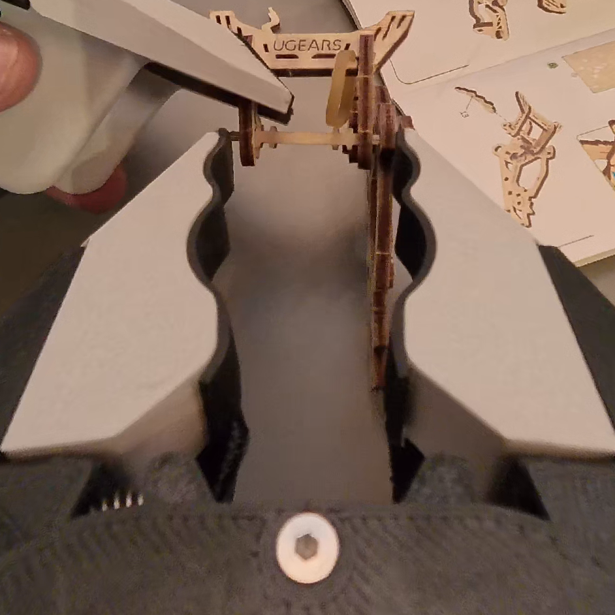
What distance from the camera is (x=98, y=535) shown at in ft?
0.187

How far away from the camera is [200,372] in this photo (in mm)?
74

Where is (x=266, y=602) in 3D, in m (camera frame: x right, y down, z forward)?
(-0.003, 0.024, 0.053)

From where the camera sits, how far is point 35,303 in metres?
0.083

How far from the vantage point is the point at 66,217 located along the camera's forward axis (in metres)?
0.191

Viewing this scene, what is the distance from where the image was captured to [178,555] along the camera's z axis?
2.20 inches

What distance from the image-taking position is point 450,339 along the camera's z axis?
78 millimetres

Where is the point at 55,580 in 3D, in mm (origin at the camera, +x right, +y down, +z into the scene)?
(-22, 23, 55)

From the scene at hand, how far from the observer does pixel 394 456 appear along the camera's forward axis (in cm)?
16.4

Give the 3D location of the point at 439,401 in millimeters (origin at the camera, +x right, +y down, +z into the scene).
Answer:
(17, 11, 73)

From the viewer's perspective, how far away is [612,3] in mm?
196

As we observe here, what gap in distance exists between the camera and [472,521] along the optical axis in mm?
58
